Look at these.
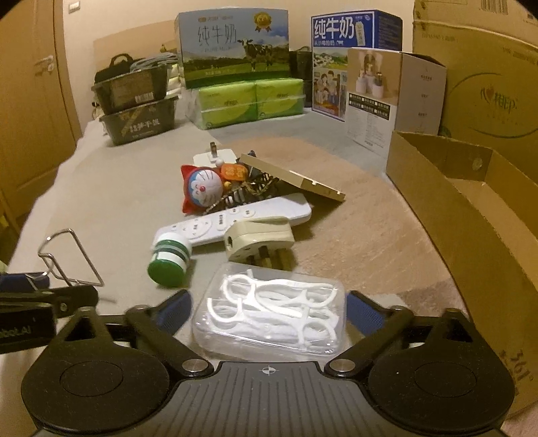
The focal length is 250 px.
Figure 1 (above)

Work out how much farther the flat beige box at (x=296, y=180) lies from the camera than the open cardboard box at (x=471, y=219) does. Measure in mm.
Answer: 63 mm
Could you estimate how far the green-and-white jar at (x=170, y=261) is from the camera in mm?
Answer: 172 mm
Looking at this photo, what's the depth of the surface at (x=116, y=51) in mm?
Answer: 1028 mm
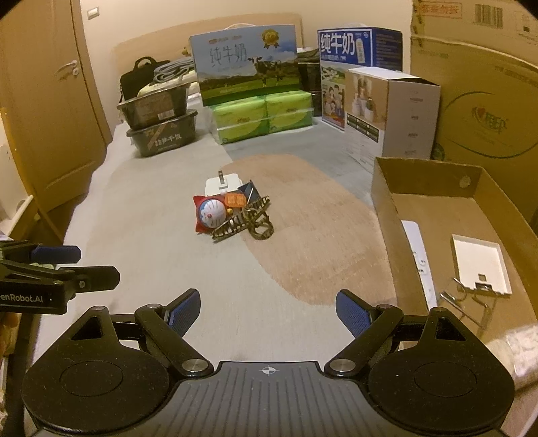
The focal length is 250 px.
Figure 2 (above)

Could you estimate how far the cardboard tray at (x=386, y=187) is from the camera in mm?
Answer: 278 mm
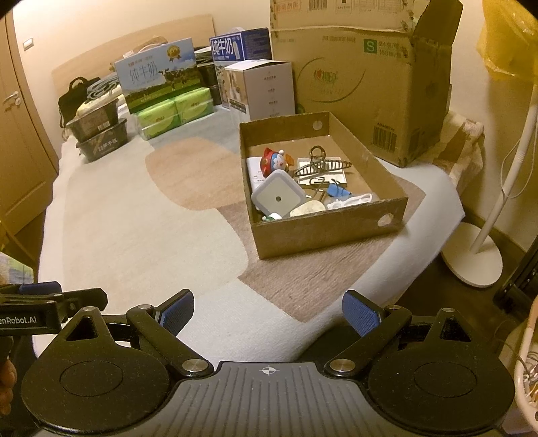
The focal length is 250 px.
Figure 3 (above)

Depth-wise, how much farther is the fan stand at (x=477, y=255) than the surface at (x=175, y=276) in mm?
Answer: 421 mm
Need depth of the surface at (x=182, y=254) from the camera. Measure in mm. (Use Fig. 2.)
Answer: 321 mm
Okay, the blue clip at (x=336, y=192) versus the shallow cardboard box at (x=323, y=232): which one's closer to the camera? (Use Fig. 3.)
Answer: The shallow cardboard box
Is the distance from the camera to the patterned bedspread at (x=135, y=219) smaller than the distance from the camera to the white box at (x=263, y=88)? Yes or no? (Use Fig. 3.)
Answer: Yes
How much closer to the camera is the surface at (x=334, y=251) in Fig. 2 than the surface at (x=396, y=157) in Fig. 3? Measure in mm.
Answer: 150 mm
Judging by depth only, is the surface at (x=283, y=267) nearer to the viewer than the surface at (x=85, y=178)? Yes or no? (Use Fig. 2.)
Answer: Yes
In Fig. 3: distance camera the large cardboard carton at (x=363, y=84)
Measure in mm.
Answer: 408 mm
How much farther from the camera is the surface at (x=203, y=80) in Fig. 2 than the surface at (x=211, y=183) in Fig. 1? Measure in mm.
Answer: 284 mm
